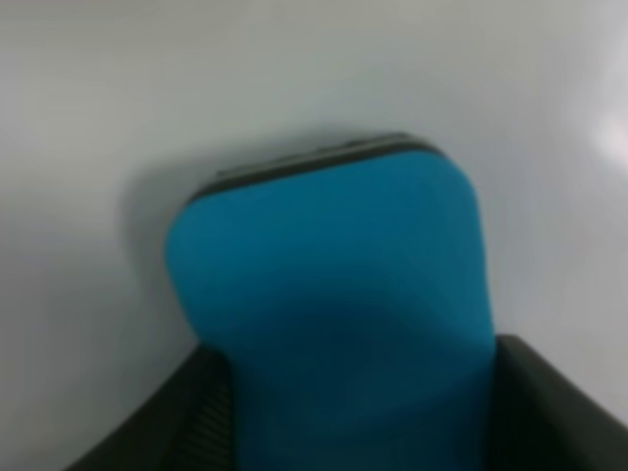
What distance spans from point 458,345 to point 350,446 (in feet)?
0.086

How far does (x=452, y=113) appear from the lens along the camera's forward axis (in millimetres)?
110

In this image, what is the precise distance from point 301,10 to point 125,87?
3.1 cm

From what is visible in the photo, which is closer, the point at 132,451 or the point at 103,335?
the point at 132,451

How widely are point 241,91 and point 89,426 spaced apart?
0.069 m

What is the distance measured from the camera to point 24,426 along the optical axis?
11.9cm

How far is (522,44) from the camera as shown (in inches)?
4.26

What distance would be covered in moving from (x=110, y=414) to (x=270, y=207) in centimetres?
5.3

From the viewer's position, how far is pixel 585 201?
0.119 metres

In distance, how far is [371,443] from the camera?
112 mm

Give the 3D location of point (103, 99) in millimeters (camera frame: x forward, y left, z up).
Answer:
(103, 34, 22)

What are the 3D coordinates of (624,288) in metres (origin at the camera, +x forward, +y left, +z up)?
(0.125, -0.060, -0.010)

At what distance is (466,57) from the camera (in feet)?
0.353

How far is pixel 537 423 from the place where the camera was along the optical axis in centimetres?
9.3

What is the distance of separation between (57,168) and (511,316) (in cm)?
8.7

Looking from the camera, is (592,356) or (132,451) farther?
(592,356)

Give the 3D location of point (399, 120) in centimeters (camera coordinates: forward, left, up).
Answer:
(10.9, -1.5, 2.0)

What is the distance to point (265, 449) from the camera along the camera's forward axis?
0.370 ft

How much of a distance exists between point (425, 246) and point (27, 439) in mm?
82

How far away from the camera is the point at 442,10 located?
10.5 centimetres
